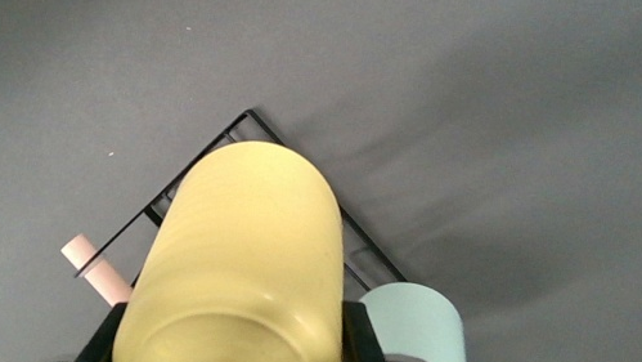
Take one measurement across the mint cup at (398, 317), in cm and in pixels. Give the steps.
True size ~ 7.1 cm
Endpoints: (362, 298), (465, 353)
Apparent size = sqrt((465 - 362)**2 + (353 - 298)**2) = 117 px
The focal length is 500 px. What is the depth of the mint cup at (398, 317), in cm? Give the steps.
Distance = focal length * true size / apparent size = 500 * 7.1 / 117 = 30.3 cm
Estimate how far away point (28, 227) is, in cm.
46.7
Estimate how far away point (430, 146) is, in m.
0.374
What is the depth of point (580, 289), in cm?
38.2
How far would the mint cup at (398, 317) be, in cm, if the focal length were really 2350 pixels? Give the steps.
Distance = focal length * true size / apparent size = 2350 * 7.1 / 117 = 142.6 cm
